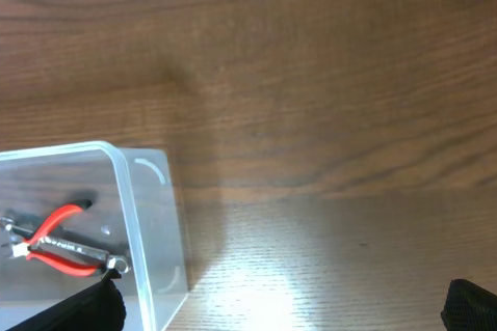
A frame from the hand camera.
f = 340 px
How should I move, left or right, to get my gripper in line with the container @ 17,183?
Easy: left.

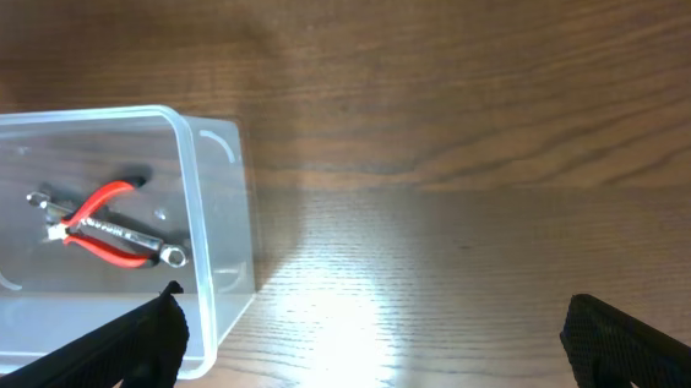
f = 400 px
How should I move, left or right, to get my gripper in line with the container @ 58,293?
Easy: left.

